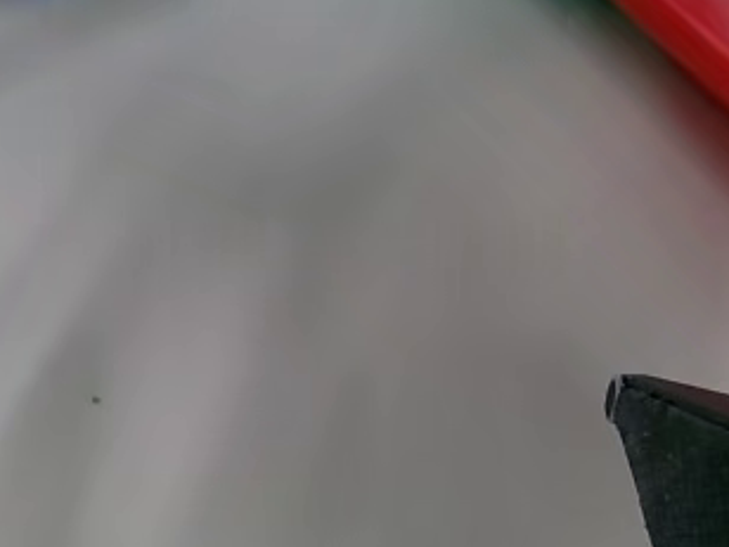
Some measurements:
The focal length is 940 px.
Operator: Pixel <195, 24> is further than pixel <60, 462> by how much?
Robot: 7.9 centimetres
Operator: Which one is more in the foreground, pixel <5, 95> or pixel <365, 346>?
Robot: pixel <365, 346>
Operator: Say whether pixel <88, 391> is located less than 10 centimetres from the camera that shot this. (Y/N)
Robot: N
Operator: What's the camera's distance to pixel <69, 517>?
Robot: 14.4 centimetres
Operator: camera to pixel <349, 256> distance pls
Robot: 18.5 centimetres
